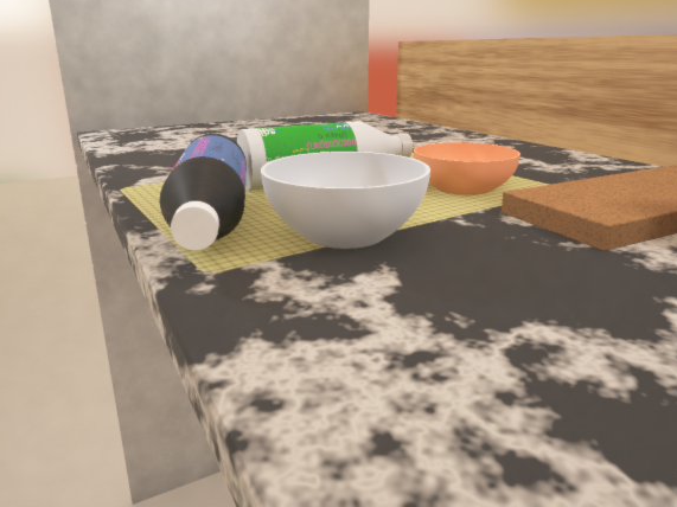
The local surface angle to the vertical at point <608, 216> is 90°.
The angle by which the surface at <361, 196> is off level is 85°.
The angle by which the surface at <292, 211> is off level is 67°.
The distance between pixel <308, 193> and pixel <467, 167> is 20.9 cm.
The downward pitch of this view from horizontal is 22°.
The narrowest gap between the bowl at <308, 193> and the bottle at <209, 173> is 1.6 cm.
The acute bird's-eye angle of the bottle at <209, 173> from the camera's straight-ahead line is 9°.
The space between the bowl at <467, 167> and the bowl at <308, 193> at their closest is 7.5 cm.
